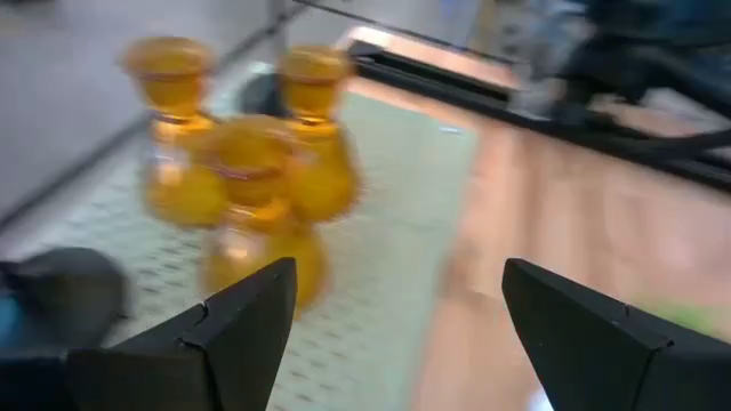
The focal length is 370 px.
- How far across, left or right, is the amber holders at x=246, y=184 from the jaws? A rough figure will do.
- 6 cm left
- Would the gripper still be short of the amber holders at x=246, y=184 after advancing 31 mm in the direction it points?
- yep
